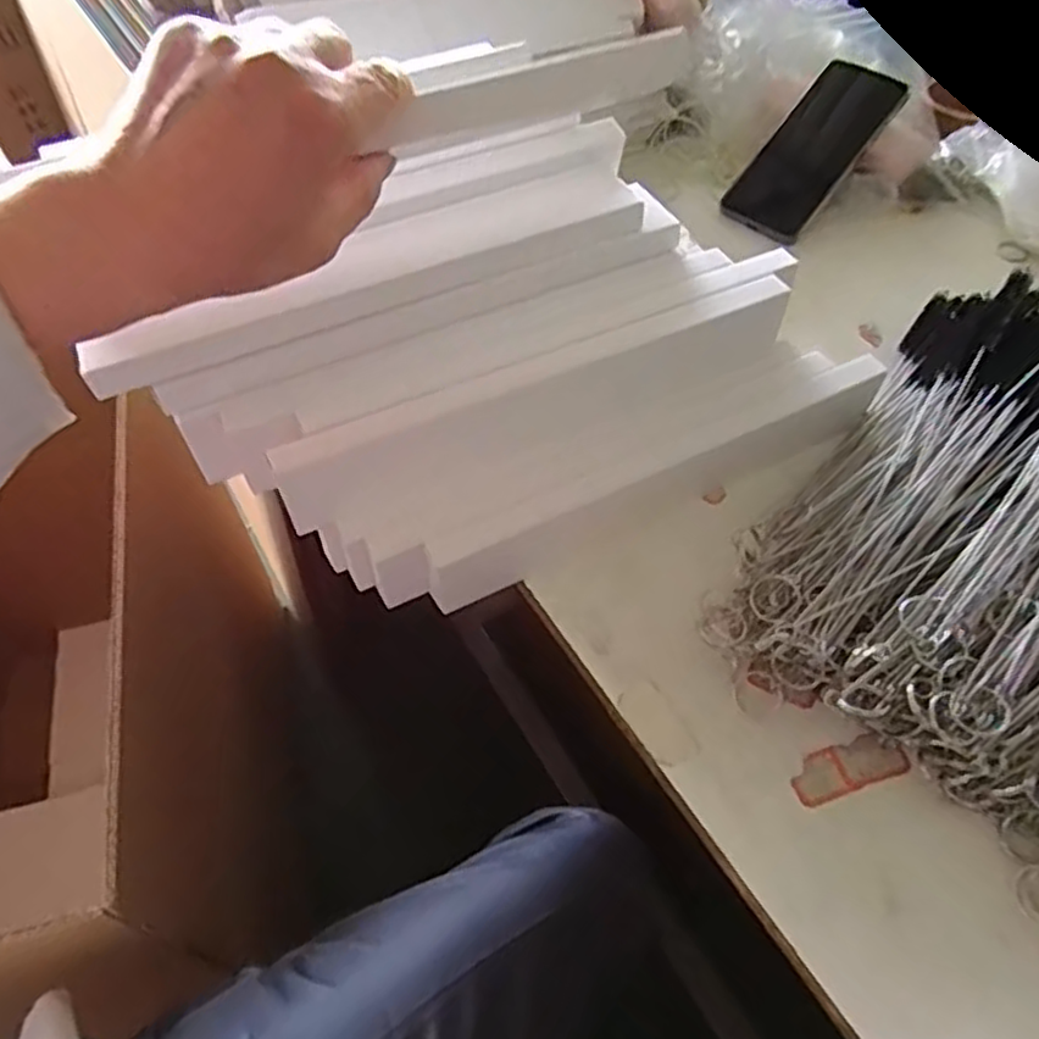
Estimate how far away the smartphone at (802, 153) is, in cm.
66.1
